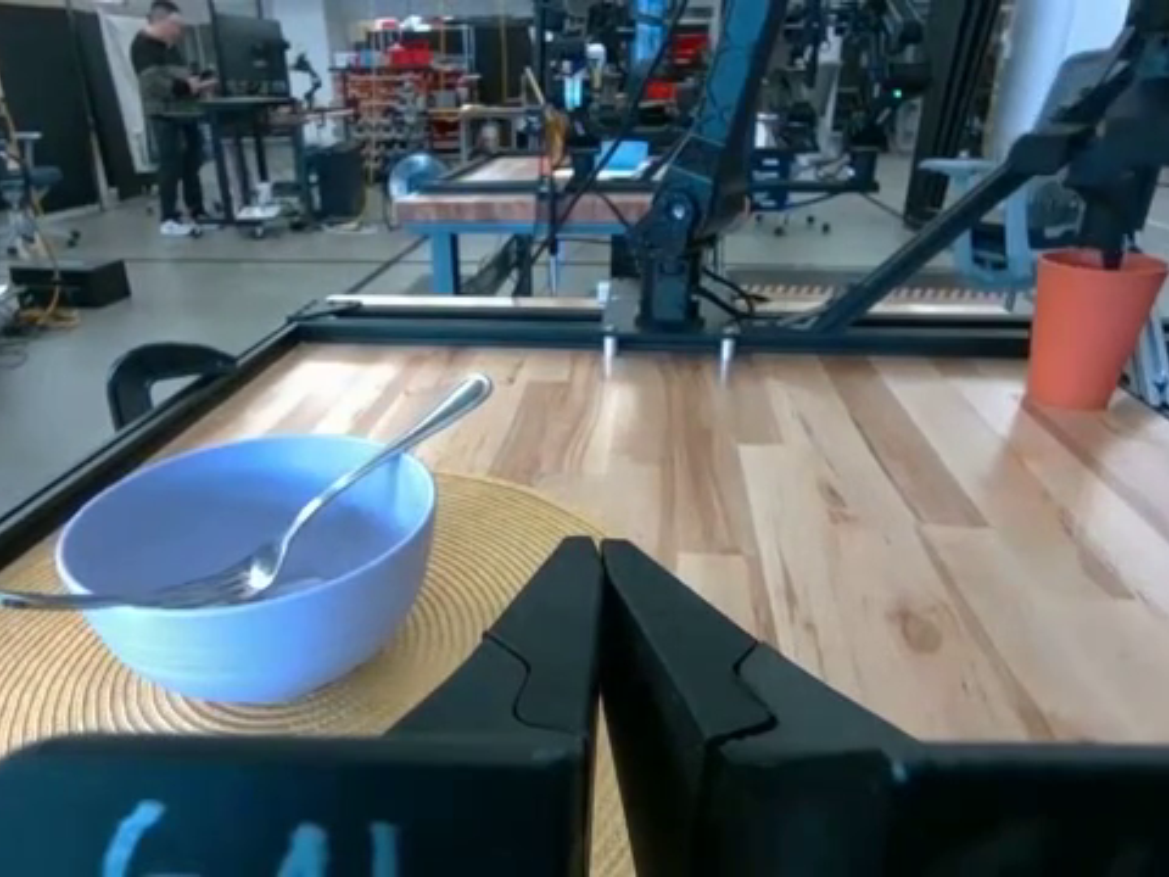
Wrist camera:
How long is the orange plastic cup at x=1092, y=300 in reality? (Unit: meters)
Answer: That's around 0.113 meters.
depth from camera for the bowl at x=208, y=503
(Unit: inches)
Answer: That's 15.8 inches.
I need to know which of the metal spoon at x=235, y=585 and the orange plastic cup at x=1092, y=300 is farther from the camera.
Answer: the orange plastic cup
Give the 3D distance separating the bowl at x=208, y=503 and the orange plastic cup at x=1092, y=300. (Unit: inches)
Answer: That's roughly 25.2 inches.
